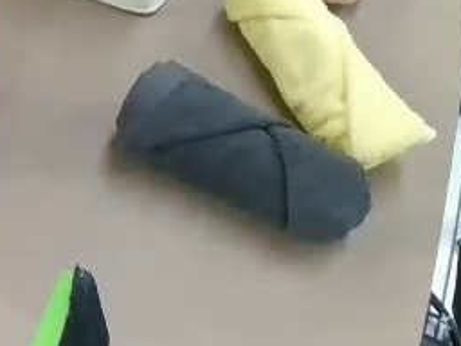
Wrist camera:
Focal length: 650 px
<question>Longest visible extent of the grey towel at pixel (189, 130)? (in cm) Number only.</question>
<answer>20.4</answer>
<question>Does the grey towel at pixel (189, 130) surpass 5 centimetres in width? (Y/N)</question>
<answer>Y</answer>
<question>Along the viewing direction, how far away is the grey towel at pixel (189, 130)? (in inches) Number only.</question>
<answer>19.1</answer>
